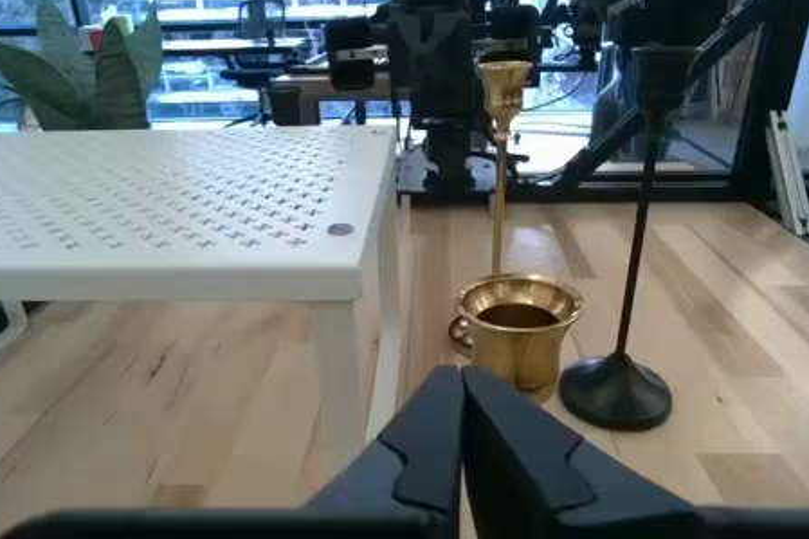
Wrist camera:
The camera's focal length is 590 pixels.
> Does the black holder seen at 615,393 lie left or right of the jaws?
In the photo, the black holder seen at 615,393 is found to the right of the gripper.
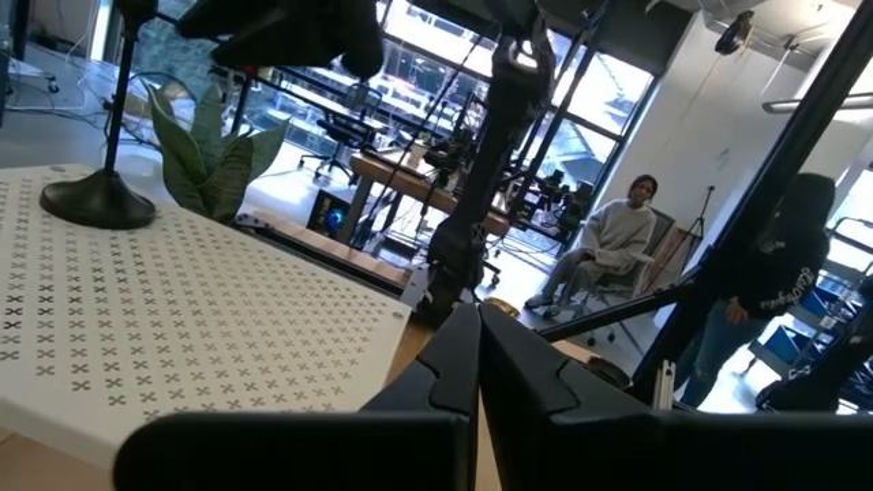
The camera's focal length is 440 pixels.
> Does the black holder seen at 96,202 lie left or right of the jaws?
In the photo, the black holder seen at 96,202 is found to the left of the gripper.
